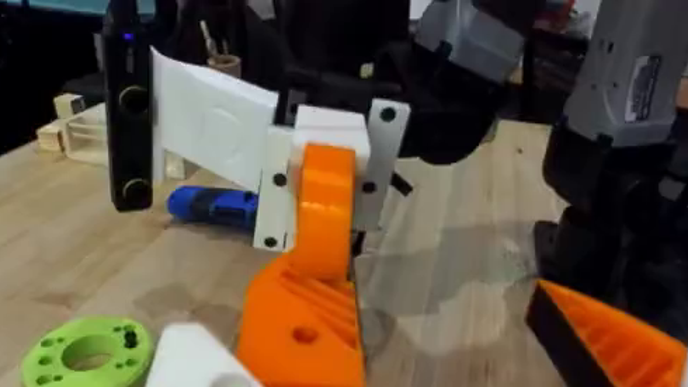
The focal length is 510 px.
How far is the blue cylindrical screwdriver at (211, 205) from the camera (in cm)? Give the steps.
True span ≈ 3.8 cm
Edges: (209, 223), (214, 188)
Apparent span = √((214 - 209)² + (223 - 188)²) = 35 px
Distance from the camera = focal length · true span / apparent span = 510 · 3.8 / 35 = 55.4 cm
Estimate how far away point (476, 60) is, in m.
0.283
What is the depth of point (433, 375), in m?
0.384
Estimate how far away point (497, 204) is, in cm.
62.4
